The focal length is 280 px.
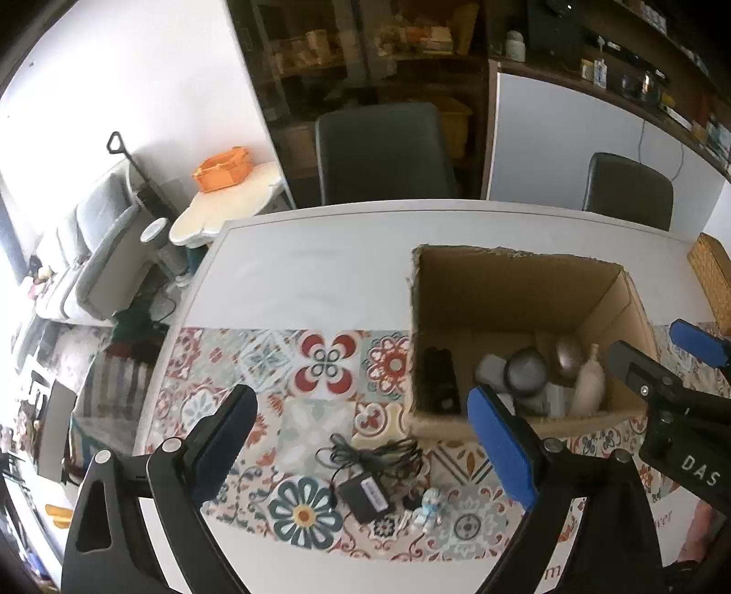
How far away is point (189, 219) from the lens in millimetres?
1168

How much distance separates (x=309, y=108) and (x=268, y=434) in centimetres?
109.6

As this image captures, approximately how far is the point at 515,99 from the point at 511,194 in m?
0.396

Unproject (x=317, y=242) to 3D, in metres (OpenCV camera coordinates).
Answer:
(-0.083, -0.125, 0.502)

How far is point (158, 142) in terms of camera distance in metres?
1.173

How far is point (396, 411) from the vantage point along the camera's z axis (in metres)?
0.316

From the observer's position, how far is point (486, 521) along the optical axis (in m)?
0.223

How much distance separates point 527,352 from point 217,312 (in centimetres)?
47.3

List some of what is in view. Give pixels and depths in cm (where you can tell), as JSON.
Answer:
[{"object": "white table", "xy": [320, 274], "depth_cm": 45.5}, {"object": "patterned tile runner", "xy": [293, 402], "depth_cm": 34.0}, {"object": "grey sofa", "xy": [96, 242]}, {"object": "orange tray", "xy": [223, 169], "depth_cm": 116.9}, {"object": "small cream side table", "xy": [229, 206], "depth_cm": 114.6}, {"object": "white wall panel", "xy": [570, 151], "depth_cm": 68.5}]

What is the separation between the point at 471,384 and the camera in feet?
1.008

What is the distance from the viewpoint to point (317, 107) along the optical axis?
0.869m

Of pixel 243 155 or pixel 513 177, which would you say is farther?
pixel 243 155

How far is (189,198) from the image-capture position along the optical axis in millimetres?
1560

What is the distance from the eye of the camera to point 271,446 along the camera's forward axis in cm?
31.0

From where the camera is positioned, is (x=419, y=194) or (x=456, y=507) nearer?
(x=456, y=507)

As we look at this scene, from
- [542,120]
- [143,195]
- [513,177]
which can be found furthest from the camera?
[143,195]

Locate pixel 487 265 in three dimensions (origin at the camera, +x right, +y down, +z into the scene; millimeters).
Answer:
(116, -42, 240)

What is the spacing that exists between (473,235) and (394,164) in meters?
0.429
